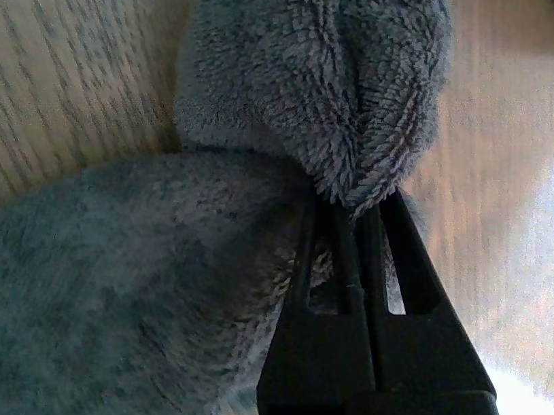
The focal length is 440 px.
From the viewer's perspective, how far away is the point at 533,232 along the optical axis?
0.931ft

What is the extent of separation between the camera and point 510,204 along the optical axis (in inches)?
10.27

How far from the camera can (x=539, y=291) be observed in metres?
0.312

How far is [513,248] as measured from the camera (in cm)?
27.9
